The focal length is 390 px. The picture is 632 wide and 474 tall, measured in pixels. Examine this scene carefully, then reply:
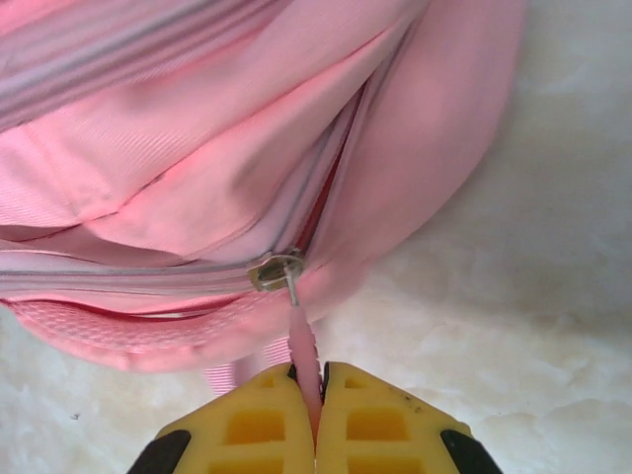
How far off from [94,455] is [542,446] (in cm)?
23.0

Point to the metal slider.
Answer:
[274,270]

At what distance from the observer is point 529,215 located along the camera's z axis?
0.528ft

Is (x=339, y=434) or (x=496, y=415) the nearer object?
(x=339, y=434)

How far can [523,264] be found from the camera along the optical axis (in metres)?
0.160

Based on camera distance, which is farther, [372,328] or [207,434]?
[372,328]

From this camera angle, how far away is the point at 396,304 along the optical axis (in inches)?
6.88

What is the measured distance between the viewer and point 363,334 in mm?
178

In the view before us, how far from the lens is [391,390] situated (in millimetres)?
77

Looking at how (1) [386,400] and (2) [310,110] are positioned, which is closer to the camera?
(1) [386,400]

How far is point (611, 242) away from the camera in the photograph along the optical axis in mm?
151

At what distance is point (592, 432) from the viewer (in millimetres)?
146

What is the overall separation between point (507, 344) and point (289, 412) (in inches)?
4.84

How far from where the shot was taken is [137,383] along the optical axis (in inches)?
8.47

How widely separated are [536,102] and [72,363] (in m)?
0.283

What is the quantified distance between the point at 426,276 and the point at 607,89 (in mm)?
105

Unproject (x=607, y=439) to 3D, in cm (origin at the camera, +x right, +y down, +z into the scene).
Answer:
(11.0, 7.5, 14.5)

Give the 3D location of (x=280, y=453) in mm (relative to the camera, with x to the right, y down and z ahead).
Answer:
(-5, 32, 58)
